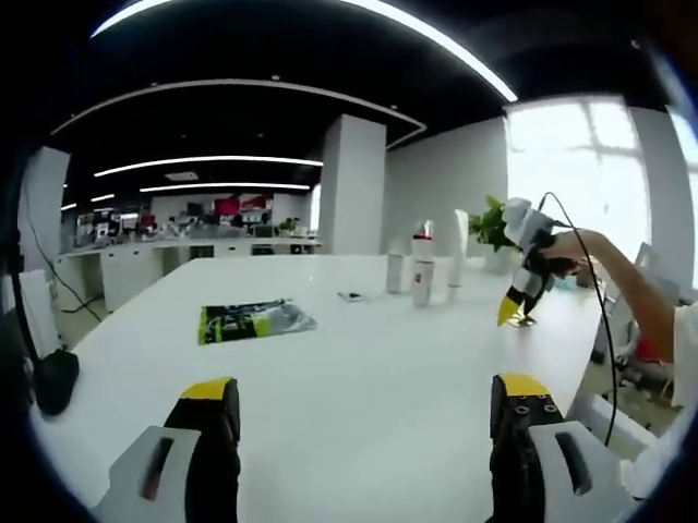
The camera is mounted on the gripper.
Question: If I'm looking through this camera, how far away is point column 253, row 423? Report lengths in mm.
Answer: About 125mm.

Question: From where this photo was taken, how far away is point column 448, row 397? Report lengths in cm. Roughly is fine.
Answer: About 17cm.

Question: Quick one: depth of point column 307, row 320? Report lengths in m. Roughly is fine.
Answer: About 0.32m.

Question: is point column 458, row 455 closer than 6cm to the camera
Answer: No.

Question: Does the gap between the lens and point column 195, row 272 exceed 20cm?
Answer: Yes.

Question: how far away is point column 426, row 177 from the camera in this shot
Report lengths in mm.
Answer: About 3101mm.

